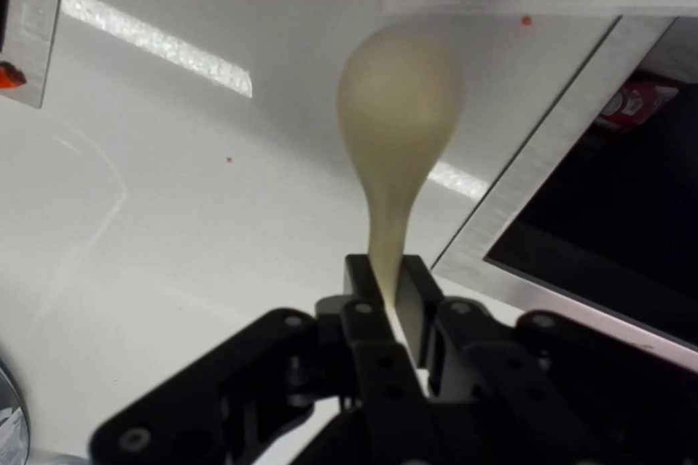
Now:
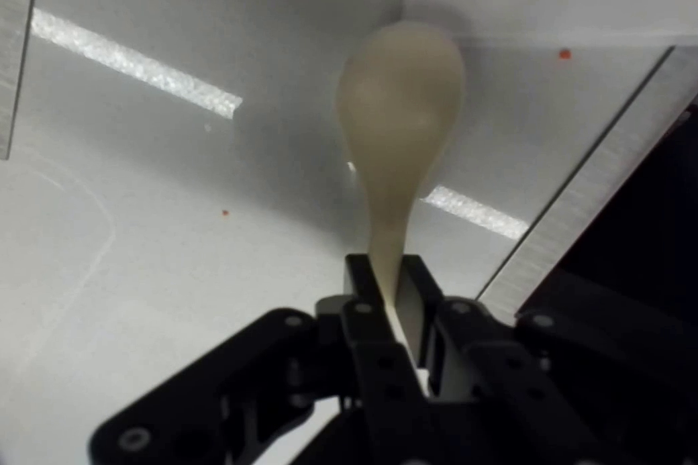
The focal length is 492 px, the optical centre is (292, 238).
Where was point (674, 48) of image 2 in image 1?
[621, 17]
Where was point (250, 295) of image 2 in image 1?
[250, 235]
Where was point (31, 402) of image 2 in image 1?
[55, 331]
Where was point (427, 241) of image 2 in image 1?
hidden
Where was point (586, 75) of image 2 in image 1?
[545, 41]
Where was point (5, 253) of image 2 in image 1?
[36, 193]
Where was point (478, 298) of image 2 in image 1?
[451, 241]
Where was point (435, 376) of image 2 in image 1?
on the gripper
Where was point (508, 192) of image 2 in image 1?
[477, 145]
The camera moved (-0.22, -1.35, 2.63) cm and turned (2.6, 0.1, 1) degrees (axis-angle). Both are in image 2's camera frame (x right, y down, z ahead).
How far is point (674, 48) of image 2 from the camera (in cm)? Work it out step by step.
In image 1: (621, 17)
Lens distortion: small
With the camera's turn undone = (621, 17) rotated by (-2.6, -0.1, -1) degrees = (610, 38)
Shift in x = 610 - 674 = -64 px
Pixels from centre = 610 - 292 = 318 px
Depth = (focal length * move right - pixels from centre * move ahead) / shift = (492 * (-0.22) - 318 * 2.63) / (-64) = (-108.24 - 836.34) / (-64) = -944.58 / (-64) = 14.8 cm
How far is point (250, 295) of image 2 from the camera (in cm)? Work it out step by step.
In image 1: (250, 235)
Lens distortion: small
With the camera's turn undone = (250, 235) rotated by (-2.6, -0.1, -1) degrees = (249, 258)
Shift in y = 258 - 295 = -37 px
Pixels from centre = 258 - 238 = 20 px
Depth = (focal length * move down - pixels from centre * move ahead) / shift = (492 * (-1.35) - 20 * 2.63) / (-37) = (-664.2 - 52.6) / (-37) = -716.8 / (-37) = 19.4 cm
